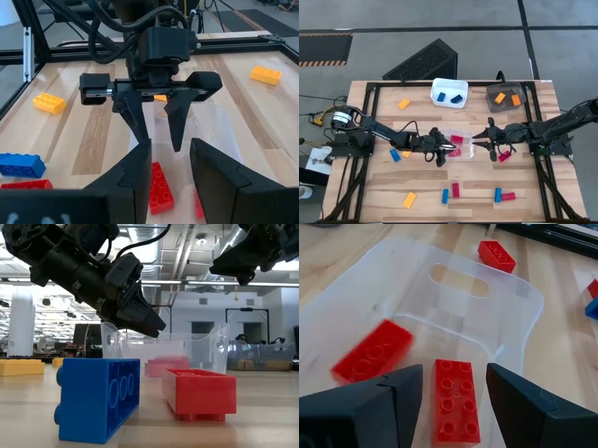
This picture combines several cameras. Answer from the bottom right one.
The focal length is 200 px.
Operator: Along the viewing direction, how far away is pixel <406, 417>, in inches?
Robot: The depth is 2.7 inches.
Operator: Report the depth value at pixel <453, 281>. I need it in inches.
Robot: It's about 11.3 inches away.
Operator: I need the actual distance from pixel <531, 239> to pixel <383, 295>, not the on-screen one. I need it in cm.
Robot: It's about 36.1 centimetres.
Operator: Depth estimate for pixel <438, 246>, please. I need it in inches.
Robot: About 13.4 inches.
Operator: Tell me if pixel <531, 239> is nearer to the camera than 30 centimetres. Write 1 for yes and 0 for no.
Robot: 0
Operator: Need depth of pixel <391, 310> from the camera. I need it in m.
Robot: It's about 0.227 metres away.
